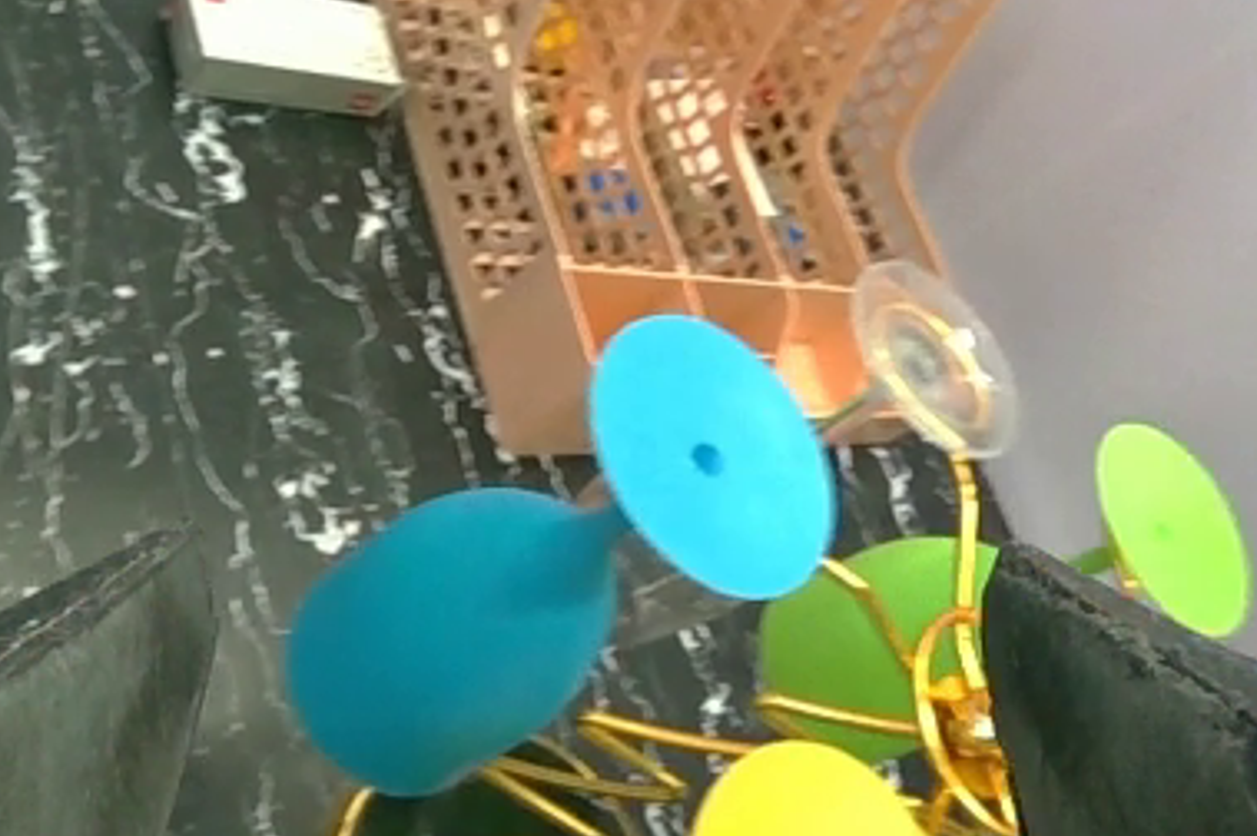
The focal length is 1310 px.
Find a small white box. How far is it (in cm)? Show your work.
Position in the image: (250, 41)
Edges: (171, 31), (391, 59)
Size in the image = sqrt((391 - 171)^2 + (59 - 31)^2) = 222 px
Physical size: about 11.7 cm
Depth = focal length * physical size / size in the image = 1310 * 11.7 / 222 = 69.0 cm
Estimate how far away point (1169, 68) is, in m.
0.87
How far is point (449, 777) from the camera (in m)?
0.39
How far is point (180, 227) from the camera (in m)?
0.63
